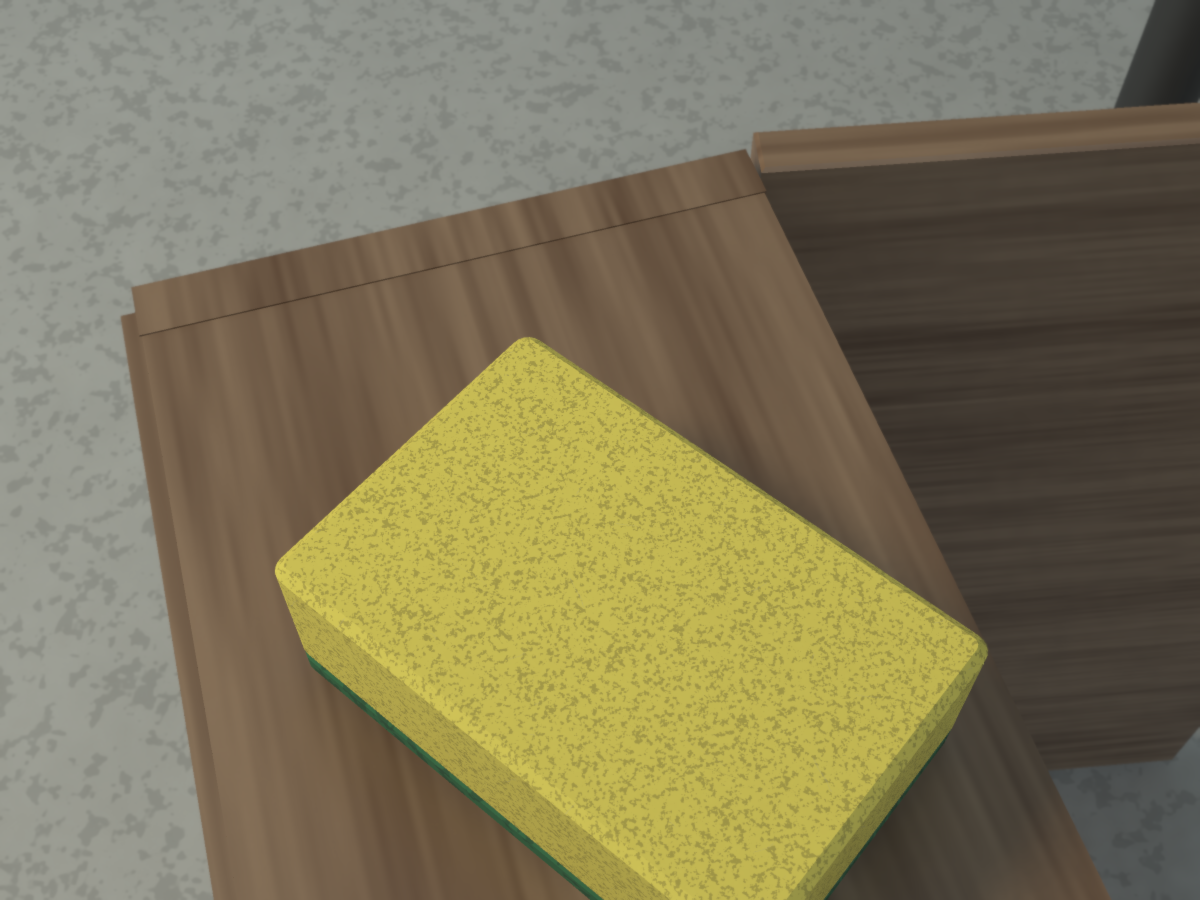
How far back from the lens is the sponge at (626, 644)?
=> 10.0 inches
Verify: the point at (1089, 738) has smaller depth from the camera than the point at (1130, 157).
=> nope
I'm trying to figure out if the point at (834, 695) or the point at (1193, 697) is closer to the camera. Which?
=> the point at (834, 695)
Kindly provide the distance between the sponge at (626, 644) and the point at (834, 695).
=> 1.4 inches
Need the farther of the point at (1070, 705) and the point at (711, 733) from the camera.
=> the point at (1070, 705)
From this vantage point, how far off is the point at (1059, 775)?
=> 29.3 inches
What's the straight distance from the point at (1059, 775) over to the point at (711, 733)?
=> 21.8 inches
